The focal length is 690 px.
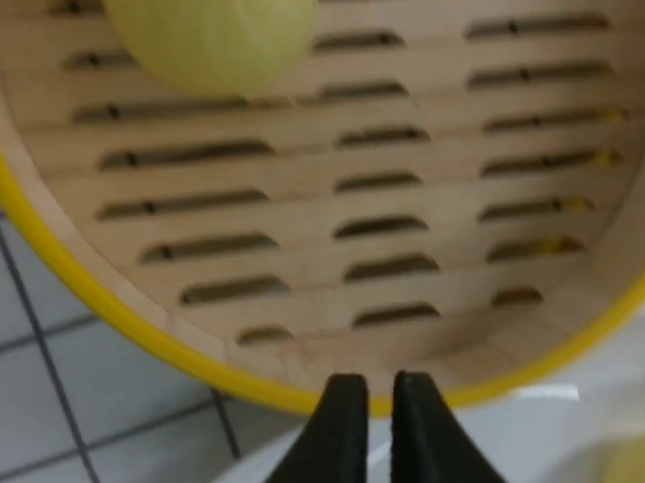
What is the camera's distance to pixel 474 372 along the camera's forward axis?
208mm

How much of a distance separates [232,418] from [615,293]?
0.460ft

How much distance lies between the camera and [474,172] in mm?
222

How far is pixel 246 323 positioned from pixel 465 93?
0.329 ft

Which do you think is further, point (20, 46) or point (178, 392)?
point (178, 392)

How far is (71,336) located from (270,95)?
0.110m

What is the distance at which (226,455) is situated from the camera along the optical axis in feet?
0.840

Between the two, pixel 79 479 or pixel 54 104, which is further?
pixel 79 479

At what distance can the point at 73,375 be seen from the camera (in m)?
0.245

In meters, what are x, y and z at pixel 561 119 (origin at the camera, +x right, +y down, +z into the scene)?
(0.080, -0.041, 0.227)

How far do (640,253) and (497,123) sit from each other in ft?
0.199

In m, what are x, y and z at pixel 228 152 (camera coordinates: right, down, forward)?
(-0.028, -0.027, 0.209)

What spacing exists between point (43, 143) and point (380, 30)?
0.104 meters

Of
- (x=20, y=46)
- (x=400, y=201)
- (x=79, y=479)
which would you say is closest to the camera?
(x=20, y=46)

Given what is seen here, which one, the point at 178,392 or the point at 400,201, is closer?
the point at 400,201

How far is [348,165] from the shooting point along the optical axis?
0.698 feet

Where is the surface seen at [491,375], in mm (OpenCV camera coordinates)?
(51, 40, 204)

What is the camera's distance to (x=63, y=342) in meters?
0.243

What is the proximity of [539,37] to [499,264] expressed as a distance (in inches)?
2.96

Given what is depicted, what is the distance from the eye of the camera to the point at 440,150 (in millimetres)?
219

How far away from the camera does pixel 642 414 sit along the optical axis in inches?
10.69

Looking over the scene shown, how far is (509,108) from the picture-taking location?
223 mm

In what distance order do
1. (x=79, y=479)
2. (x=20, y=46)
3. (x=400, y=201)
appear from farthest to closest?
(x=79, y=479)
(x=400, y=201)
(x=20, y=46)
